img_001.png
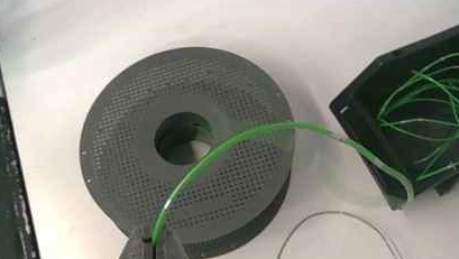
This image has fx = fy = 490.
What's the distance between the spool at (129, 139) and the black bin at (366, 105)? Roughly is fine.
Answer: Approx. 9 inches.
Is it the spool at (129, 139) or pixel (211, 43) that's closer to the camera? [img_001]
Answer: The spool at (129, 139).
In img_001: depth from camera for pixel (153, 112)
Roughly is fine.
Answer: Approx. 18 inches.
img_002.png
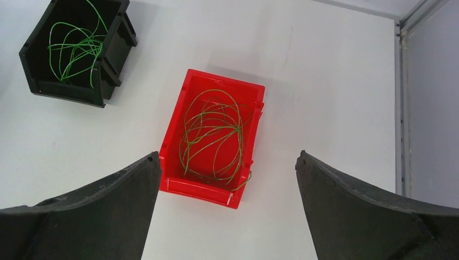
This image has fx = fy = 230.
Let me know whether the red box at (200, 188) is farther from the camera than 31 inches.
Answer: No.
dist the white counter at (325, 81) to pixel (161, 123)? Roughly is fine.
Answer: Approx. 12 inches.
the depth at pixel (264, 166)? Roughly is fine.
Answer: Approx. 15 inches.
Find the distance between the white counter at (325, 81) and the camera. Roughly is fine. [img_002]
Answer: Approx. 17 inches.
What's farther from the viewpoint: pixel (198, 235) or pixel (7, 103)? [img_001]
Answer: Pixel (7, 103).
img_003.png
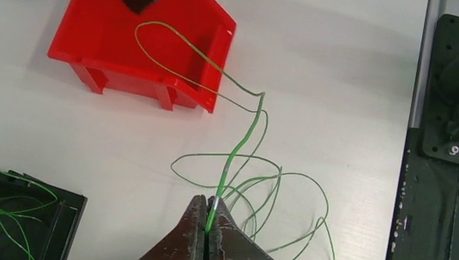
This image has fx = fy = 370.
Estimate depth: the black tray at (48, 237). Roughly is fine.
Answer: Approx. 14 inches.
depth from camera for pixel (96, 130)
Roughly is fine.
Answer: Approx. 17 inches.
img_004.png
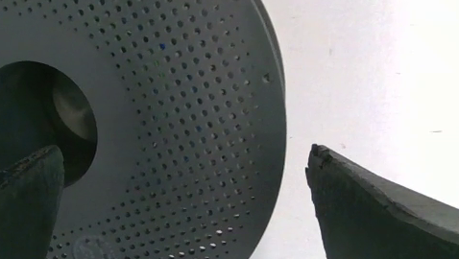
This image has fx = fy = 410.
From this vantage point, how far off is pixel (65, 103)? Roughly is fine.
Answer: Approx. 7 inches.
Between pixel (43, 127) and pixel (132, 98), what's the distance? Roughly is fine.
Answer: Approx. 2 inches.
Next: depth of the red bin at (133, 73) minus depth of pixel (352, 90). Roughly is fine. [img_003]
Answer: Approx. -4 inches.
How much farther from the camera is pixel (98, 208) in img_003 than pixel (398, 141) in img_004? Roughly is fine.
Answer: 8 inches.
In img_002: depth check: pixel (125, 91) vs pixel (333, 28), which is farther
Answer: Pixel (333, 28).
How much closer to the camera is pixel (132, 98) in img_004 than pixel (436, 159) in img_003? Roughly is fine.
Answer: 11 inches.
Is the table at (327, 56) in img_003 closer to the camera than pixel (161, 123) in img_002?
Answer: No.
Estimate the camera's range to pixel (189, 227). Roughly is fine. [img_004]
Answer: Approx. 6 inches.
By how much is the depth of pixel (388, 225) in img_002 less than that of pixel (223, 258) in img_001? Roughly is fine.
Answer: 15 inches.
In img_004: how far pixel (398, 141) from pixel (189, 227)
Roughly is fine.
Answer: Approx. 4 inches.
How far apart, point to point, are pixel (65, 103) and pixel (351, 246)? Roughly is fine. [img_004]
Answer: Approx. 5 inches.
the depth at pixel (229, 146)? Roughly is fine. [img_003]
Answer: Approx. 17 inches.
